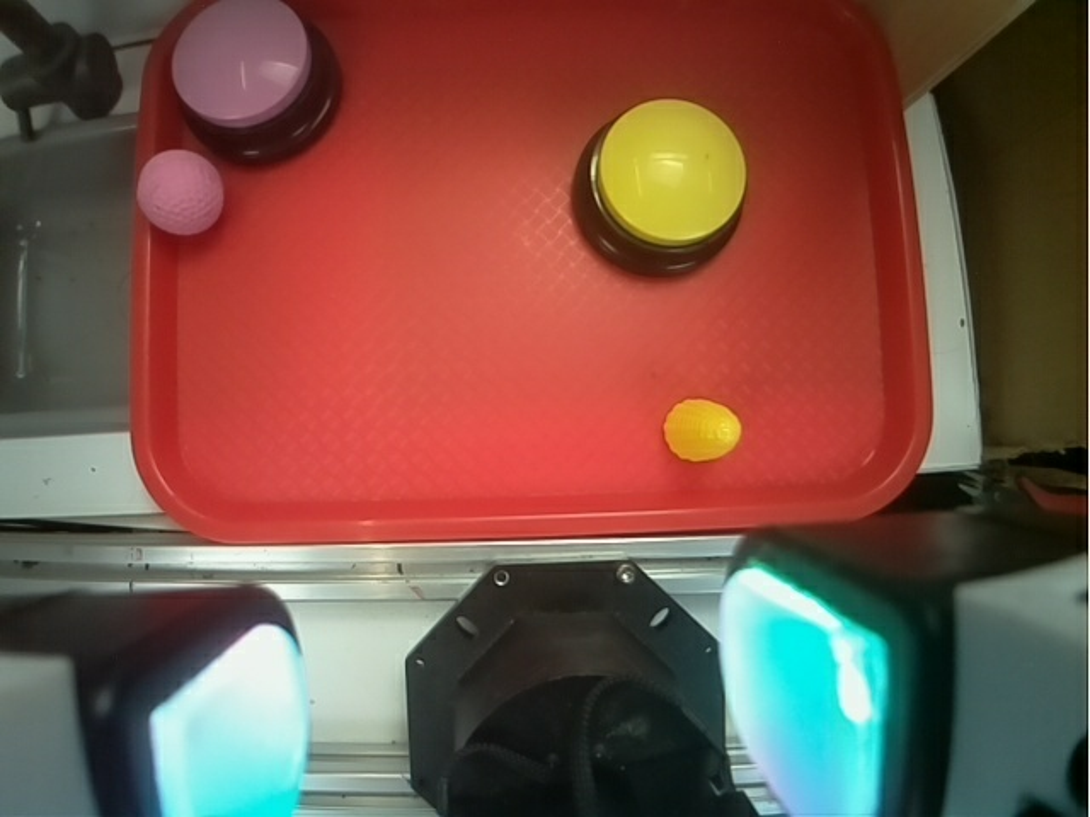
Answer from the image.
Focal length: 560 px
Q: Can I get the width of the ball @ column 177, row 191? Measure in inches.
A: 1.6 inches
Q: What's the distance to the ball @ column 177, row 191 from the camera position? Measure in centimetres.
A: 26.0 centimetres
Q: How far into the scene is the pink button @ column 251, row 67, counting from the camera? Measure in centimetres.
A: 26.3 centimetres
